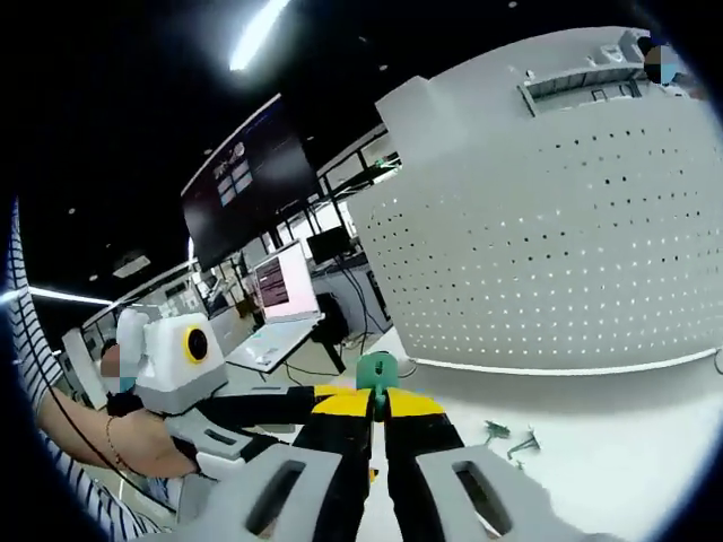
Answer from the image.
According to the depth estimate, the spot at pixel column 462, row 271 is 342 millimetres from the camera.
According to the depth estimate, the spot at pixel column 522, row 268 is 276 millimetres from the camera.
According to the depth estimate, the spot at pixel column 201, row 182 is 636 millimetres from the camera.
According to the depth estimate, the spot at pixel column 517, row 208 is 249 millimetres from the camera.
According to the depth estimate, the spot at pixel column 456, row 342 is 405 millimetres from the camera.
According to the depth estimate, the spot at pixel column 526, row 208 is 241 millimetres from the camera.
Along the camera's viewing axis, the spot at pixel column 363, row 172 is 3836 millimetres out.
